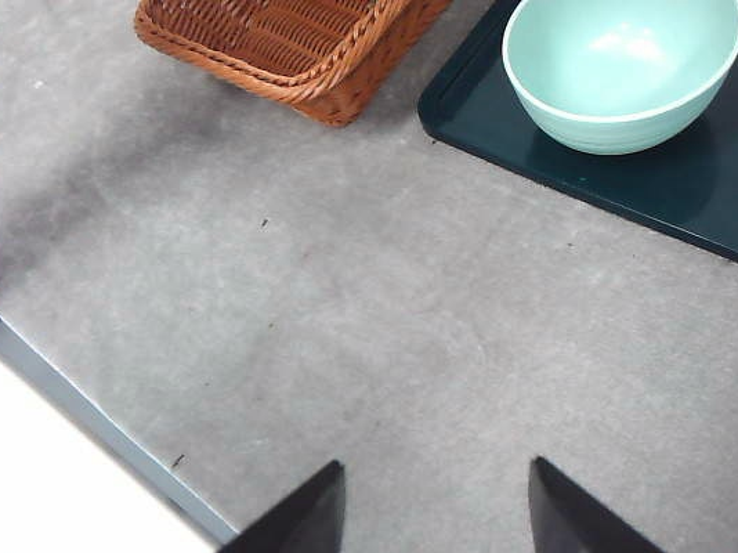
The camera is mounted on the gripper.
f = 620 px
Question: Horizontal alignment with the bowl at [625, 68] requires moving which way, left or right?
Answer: Right.

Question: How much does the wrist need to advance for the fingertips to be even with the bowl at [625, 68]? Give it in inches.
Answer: Around 11.8 in.

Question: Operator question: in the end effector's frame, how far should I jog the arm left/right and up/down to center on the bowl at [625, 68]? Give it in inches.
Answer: 4.5 in right and 3.3 in up.

